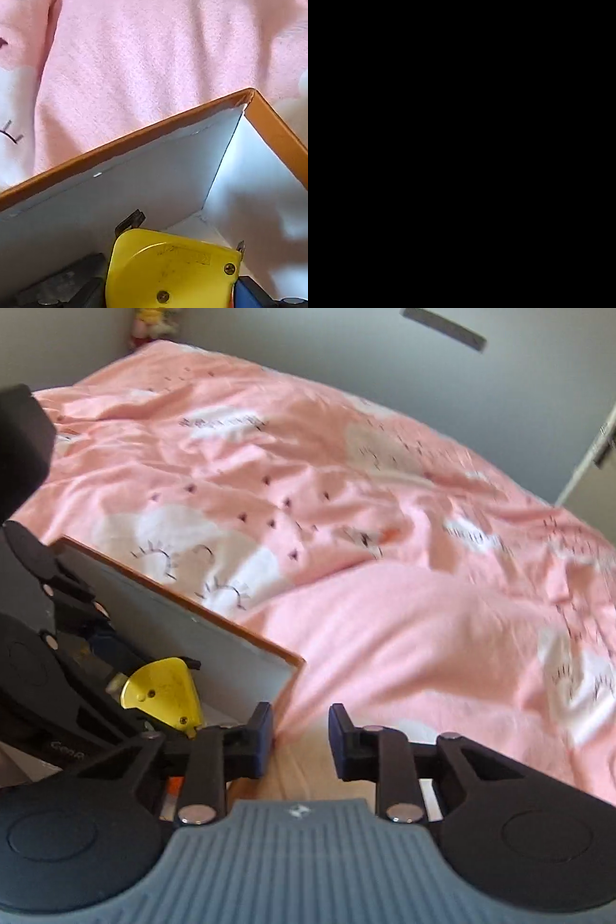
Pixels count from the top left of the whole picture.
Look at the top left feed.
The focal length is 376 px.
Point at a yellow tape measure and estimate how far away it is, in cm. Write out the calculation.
Pixel: (173, 288)
Edges: (105, 281), (230, 307)
Apparent span = √((230 - 105)² + (307 - 281)²) = 128 px
Physical span ≈ 4.4 cm
Depth = focal length × physical span / apparent span = 376 × 4.4 / 128 = 12.9 cm
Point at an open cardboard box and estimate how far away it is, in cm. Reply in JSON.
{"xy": [305, 161], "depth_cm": 13.4}
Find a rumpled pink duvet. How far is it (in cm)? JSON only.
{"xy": [173, 8], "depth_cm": 22.7}
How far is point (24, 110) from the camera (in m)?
0.24
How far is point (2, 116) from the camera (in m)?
0.23
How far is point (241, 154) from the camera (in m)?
0.17
